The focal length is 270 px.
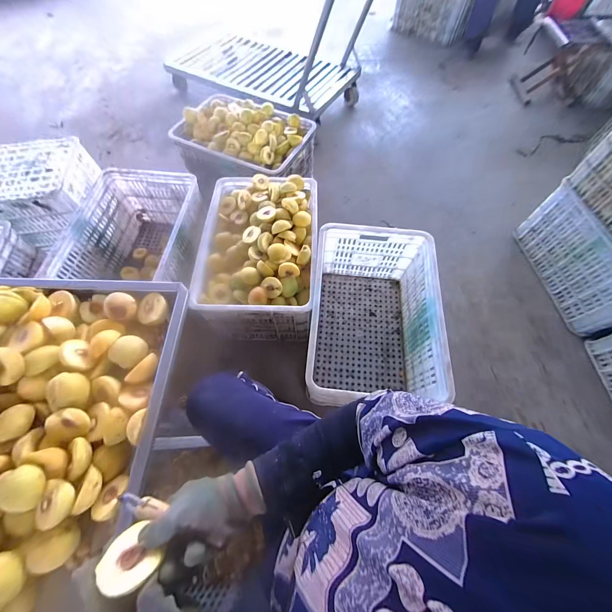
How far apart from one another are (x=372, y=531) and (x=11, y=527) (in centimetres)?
51.6

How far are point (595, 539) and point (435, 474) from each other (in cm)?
8.1

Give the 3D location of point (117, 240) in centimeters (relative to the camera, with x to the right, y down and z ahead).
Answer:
(-72.8, -25.1, 103.9)

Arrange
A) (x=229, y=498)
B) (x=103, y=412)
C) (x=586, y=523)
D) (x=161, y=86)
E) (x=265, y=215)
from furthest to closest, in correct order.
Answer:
1. (x=161, y=86)
2. (x=265, y=215)
3. (x=103, y=412)
4. (x=229, y=498)
5. (x=586, y=523)

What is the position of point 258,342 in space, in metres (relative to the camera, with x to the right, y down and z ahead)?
(-0.170, 0.130, 0.962)

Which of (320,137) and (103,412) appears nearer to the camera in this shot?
(103,412)

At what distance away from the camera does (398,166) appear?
4.536 feet

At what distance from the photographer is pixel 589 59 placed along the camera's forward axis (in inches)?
54.49

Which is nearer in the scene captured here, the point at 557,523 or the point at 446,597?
the point at 557,523

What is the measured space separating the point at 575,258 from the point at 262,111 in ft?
4.135

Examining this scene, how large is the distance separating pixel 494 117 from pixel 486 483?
200.9 cm

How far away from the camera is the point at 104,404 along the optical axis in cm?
46.8

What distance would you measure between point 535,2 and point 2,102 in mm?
3107

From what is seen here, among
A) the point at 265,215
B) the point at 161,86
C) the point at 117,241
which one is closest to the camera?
the point at 265,215

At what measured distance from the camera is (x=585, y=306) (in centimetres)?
90.7

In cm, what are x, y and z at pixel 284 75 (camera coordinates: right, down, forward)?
(-10.8, -117.1, 137.1)

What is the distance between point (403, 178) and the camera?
1.340 meters

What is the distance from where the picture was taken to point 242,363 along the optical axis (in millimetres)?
958

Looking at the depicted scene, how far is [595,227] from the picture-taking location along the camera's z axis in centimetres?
83.1

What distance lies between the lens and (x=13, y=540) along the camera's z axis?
0.385 meters

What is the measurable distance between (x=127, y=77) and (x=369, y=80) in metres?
1.525

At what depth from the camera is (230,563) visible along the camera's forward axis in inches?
26.72

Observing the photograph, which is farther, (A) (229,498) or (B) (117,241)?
(B) (117,241)
